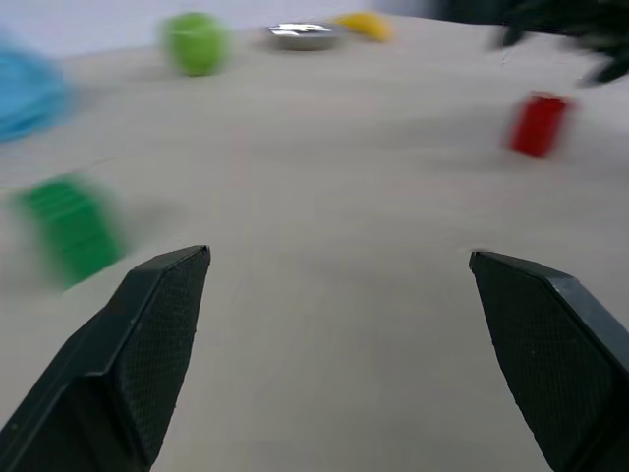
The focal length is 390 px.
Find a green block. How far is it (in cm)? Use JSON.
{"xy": [80, 238], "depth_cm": 18.5}
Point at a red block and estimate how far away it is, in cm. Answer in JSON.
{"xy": [538, 127], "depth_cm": 29.2}
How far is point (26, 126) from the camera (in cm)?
33.7
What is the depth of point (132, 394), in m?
0.061
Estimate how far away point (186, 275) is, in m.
0.086
